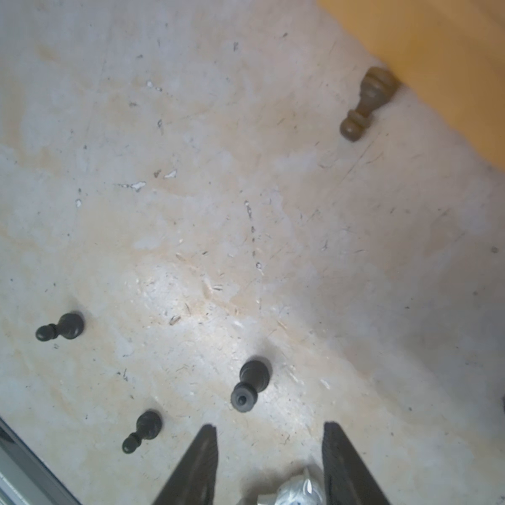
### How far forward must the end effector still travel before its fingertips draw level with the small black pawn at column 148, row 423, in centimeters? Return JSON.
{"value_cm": 5.1}

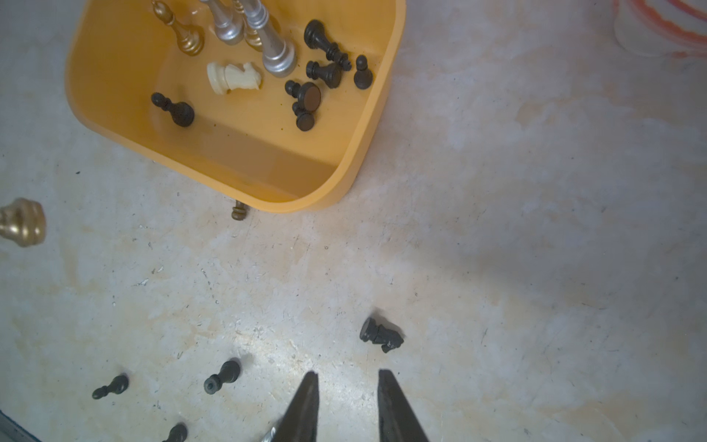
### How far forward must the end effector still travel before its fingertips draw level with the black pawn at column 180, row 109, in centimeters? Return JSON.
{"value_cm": 18.7}

